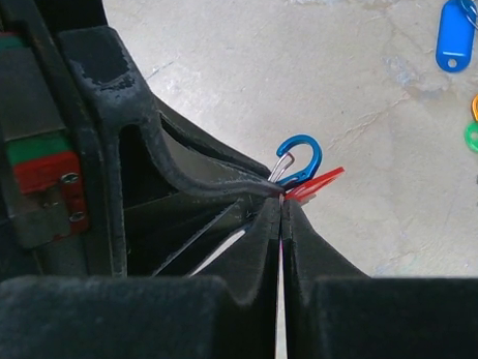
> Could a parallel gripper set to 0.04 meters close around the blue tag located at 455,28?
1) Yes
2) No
1
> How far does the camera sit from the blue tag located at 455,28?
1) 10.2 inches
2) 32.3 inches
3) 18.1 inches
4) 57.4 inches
1
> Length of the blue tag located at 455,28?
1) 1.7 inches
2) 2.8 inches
1
